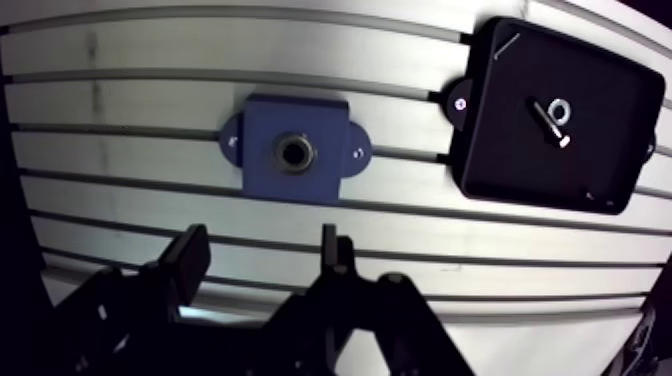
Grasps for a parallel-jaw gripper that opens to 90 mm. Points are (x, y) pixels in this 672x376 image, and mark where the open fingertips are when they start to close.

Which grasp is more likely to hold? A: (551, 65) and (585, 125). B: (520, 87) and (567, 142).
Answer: B

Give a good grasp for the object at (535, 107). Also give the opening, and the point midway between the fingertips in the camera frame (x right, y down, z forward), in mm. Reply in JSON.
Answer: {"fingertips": [[533, 154], [578, 87]], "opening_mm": 73, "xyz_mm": [191, -66, 281]}

